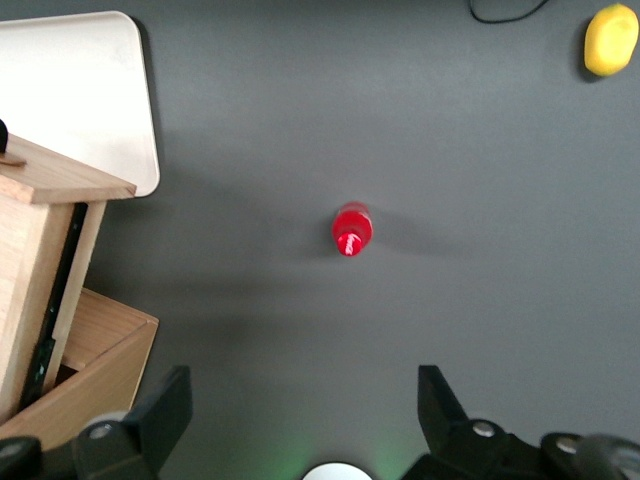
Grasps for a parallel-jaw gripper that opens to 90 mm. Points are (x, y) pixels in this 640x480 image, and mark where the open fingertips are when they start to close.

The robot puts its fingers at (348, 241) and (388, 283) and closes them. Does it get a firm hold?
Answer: No

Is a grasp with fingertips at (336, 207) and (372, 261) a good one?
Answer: Yes

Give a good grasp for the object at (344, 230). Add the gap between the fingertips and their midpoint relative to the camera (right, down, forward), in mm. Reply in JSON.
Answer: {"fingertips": [[328, 230], [373, 233]], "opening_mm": 52, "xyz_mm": [30, -9, 445]}

